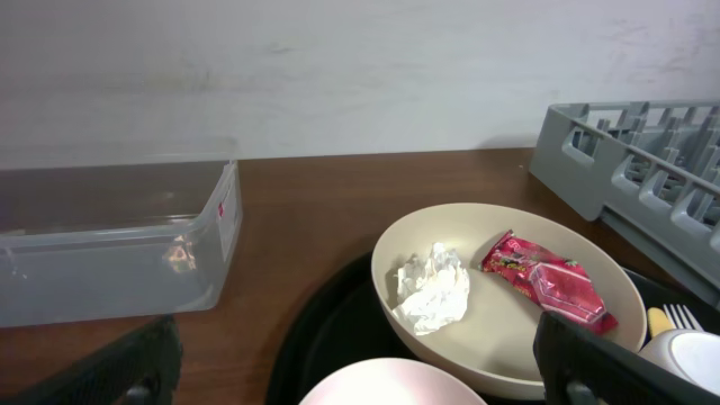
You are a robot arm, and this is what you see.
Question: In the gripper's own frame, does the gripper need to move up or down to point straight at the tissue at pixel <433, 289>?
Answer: In the gripper's own frame, pointing straight at the tissue at pixel <433, 289> requires the gripper to move down.

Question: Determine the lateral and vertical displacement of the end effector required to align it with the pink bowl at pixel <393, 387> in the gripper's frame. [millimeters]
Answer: Move the gripper 21 millimeters right and 127 millimeters down.

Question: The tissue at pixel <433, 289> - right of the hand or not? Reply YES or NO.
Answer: YES

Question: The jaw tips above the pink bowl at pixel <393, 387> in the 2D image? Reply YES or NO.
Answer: YES.

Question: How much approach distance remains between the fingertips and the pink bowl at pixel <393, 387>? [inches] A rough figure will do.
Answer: The pink bowl at pixel <393, 387>: 3 inches.

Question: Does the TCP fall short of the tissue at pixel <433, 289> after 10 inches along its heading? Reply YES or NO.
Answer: NO

